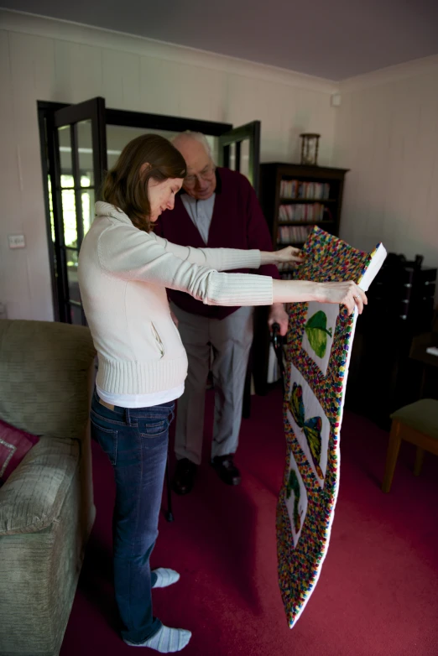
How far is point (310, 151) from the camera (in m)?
3.666
